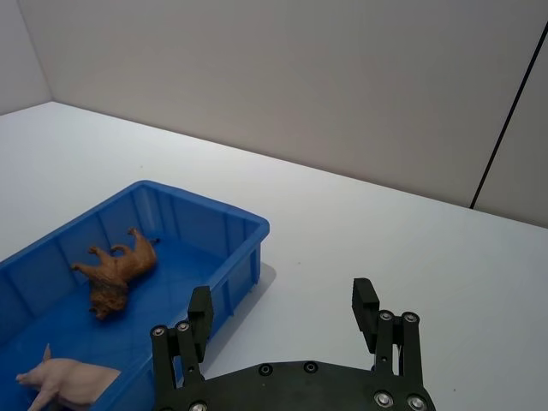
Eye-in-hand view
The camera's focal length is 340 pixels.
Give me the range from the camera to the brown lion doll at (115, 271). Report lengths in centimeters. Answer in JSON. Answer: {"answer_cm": 33.0}
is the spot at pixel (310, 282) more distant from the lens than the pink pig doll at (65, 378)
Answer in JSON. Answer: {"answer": true}
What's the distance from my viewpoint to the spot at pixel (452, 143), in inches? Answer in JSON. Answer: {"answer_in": 17.7}
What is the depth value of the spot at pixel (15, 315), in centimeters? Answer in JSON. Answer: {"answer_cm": 29.8}
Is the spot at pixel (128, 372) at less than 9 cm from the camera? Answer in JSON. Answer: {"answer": false}
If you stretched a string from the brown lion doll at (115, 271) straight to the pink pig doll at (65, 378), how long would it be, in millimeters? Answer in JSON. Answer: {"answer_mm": 109}
